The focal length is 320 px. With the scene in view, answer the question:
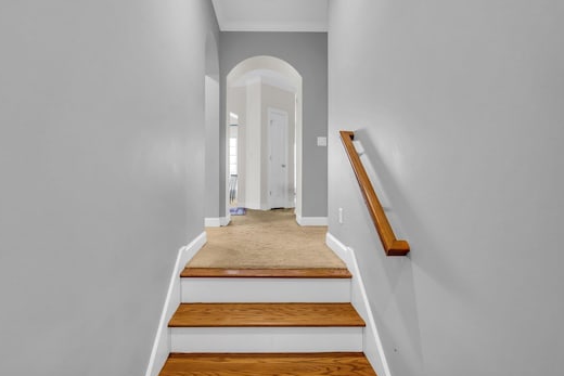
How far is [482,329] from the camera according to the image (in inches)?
33.8

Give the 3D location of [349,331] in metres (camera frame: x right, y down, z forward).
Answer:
(0.37, 0.80, 1.85)

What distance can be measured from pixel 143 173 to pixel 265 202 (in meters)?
5.07

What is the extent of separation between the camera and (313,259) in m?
2.40

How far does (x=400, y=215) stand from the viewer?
138 cm

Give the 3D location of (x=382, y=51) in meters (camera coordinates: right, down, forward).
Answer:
(0.49, -0.67, 1.59)

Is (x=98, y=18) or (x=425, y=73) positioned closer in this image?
(x=98, y=18)

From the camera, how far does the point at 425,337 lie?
1.17 meters

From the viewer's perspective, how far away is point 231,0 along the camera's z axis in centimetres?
341

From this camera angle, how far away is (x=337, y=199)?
103 inches

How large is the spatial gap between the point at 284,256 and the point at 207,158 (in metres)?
1.97

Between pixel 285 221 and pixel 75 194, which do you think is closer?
pixel 75 194

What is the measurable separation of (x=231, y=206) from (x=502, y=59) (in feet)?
23.3

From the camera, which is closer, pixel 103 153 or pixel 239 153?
pixel 103 153

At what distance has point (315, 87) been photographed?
4.13 meters

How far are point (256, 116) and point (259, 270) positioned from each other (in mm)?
4679

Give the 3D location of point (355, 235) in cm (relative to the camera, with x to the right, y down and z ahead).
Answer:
(46, 30, 210)

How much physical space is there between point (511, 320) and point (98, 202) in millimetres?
1146

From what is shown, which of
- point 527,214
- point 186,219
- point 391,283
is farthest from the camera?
point 186,219

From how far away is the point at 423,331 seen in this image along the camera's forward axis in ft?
3.87

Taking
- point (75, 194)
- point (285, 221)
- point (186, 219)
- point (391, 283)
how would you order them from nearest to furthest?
point (75, 194)
point (391, 283)
point (186, 219)
point (285, 221)

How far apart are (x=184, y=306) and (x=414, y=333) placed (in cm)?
135

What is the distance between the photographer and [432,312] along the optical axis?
1111 millimetres
